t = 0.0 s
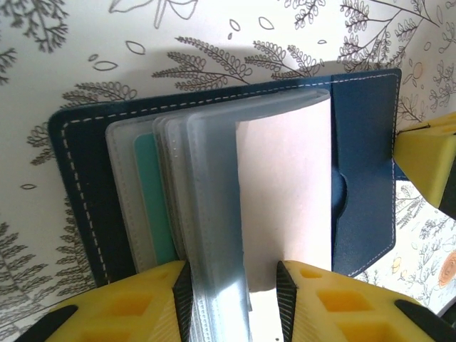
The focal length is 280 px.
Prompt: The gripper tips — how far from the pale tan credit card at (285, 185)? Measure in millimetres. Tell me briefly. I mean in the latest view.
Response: Around 34 mm, I'd say.

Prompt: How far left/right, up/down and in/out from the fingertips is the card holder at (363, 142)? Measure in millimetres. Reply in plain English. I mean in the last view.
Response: 61 mm to the right, 27 mm up and 54 mm forward to reach the card holder at (363, 142).

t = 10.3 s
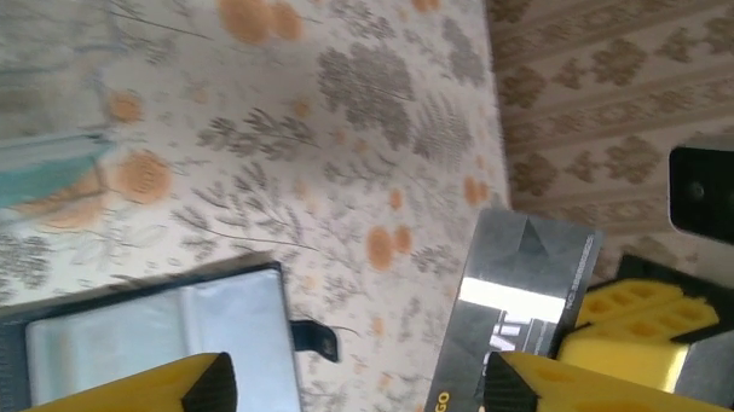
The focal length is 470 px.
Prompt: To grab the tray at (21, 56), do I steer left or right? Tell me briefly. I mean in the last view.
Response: The answer is left.

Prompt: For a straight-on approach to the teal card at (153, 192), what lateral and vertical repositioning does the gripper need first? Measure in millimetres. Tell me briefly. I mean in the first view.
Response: Go 24 mm to the left and 31 mm up.

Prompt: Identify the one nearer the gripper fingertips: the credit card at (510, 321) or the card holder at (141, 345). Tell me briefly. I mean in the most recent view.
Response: The credit card is nearest.

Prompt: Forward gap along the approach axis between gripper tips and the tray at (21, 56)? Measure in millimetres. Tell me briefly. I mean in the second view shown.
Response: 150 mm in the pointing direction.

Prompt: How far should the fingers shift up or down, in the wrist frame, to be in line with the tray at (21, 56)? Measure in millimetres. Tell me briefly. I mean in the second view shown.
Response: Roughly 39 mm up.

